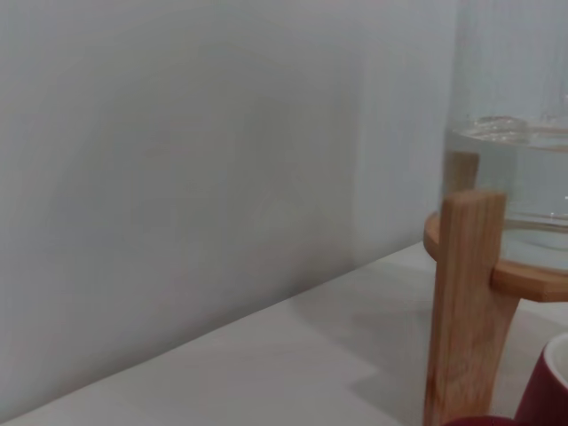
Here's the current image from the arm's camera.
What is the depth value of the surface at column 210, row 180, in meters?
That's 0.405 m.

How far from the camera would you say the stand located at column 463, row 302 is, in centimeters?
Estimated at 28.5 cm.

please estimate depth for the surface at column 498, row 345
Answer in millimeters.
309 mm.

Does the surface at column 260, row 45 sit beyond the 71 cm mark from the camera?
no

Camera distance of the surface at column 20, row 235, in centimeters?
It's 32.2 cm away.

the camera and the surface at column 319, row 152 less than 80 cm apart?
yes

